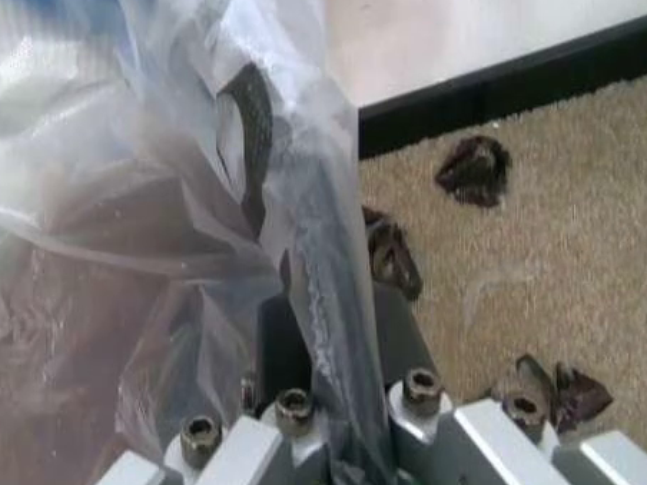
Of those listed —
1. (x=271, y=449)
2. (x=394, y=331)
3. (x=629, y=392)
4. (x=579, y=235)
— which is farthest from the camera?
(x=579, y=235)

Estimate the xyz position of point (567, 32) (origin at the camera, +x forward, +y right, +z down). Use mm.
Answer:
(430, 206, -134)

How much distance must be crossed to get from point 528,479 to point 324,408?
0.04m

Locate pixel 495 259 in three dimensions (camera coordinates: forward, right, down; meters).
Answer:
(0.436, 0.152, 0.012)

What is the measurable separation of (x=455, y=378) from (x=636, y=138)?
22.7 centimetres

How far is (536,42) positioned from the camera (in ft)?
1.43

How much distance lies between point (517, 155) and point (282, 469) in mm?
442

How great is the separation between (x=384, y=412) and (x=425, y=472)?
11mm

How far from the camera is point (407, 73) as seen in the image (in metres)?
0.45

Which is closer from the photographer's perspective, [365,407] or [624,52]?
[365,407]

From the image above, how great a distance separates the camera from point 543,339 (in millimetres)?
397

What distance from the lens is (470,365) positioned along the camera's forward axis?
1.319 ft

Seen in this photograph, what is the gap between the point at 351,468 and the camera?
0.299 ft

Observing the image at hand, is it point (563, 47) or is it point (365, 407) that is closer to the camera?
point (365, 407)

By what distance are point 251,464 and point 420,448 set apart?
0.03 metres

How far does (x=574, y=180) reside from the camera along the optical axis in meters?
0.45

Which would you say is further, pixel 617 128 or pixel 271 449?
pixel 617 128

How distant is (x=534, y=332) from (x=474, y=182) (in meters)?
0.12

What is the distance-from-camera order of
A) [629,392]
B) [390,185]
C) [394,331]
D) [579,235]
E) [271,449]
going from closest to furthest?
[271,449], [394,331], [629,392], [579,235], [390,185]

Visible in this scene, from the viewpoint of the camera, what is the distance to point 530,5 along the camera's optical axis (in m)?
0.41

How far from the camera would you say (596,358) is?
38.2 centimetres

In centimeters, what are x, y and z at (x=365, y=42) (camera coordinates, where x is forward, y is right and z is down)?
(43.1, 3.6, -13.3)

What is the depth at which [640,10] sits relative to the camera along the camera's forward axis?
0.42 meters
